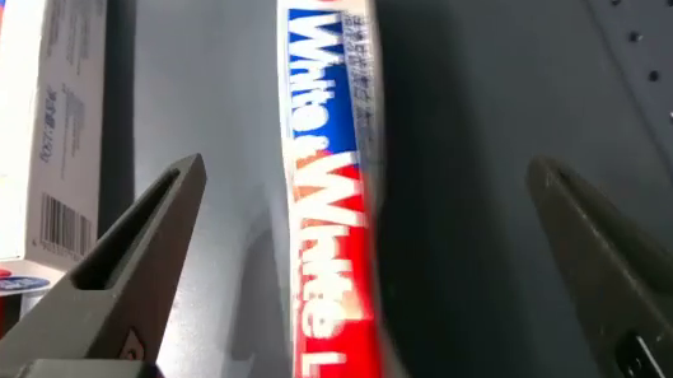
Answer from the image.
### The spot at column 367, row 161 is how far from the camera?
approximately 142mm

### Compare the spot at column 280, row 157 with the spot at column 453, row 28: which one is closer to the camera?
the spot at column 280, row 157

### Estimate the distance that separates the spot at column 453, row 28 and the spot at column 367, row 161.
approximately 135mm

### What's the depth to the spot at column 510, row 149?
approximately 209mm

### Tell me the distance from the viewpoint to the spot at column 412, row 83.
approximately 217mm

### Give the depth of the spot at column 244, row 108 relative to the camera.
approximately 196mm

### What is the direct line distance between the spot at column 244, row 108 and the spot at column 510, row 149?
approximately 130mm

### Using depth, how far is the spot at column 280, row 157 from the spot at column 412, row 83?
approximately 81mm

